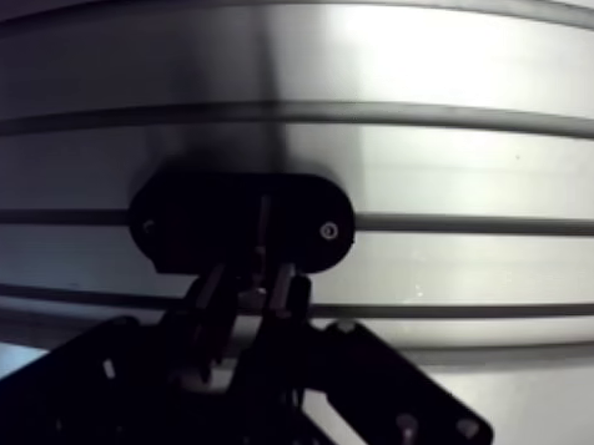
[request] Checking: how far is pixel (545, 161) from my camera right now? Reply in plain English.
[reply] Along the camera's viewing axis, pixel (545, 161) is 19.1 centimeters out.
[request] Compare pixel (332, 242) with pixel (371, 313): which one is closer to the camera? Reply in plain English.
[reply] Measured from the camera, the closer of pixel (332, 242) and pixel (371, 313) is pixel (332, 242).
[request] Which is farther from the spot the photo was taken from, pixel (48, 185) or pixel (69, 60)? Reply in plain English.
[reply] Depth comparison of pixel (48, 185) and pixel (69, 60): the farther is pixel (48, 185).
